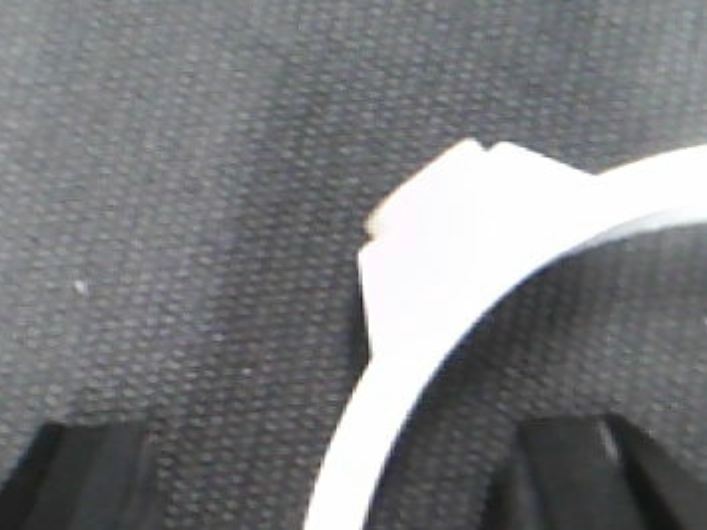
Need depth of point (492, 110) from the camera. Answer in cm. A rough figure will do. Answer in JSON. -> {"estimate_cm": 14}
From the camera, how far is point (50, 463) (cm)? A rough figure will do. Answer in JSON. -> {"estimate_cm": 10}
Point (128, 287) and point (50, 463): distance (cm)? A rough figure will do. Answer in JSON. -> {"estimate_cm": 3}
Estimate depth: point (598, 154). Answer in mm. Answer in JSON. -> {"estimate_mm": 134}
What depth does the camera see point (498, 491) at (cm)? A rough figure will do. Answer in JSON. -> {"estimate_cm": 12}
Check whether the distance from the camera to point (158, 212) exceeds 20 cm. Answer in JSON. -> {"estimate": false}
